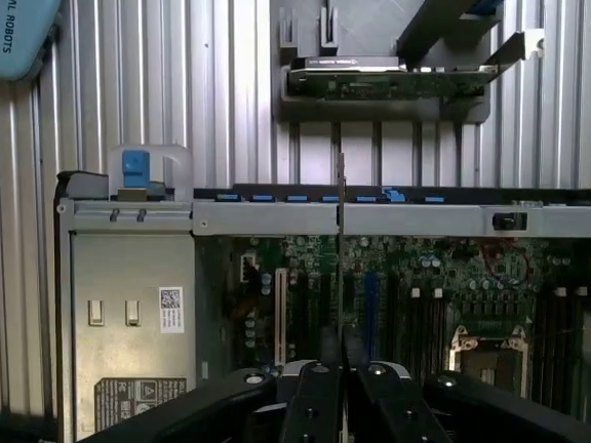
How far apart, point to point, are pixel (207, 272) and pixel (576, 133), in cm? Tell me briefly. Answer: The direct distance between pixel (207, 272) and pixel (576, 133) works out to 37.6 centimetres.
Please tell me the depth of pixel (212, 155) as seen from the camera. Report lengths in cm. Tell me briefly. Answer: Pixel (212, 155) appears at a camera distance of 38.1 centimetres.
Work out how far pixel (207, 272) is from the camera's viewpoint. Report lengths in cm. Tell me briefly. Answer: The camera sees pixel (207, 272) at a depth of 25.6 centimetres.
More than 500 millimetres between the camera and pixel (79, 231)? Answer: No.
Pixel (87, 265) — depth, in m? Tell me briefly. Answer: The distance between the lens and pixel (87, 265) is 0.219 metres.
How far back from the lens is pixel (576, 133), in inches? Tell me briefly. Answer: Pixel (576, 133) sits 15.2 inches from the camera.
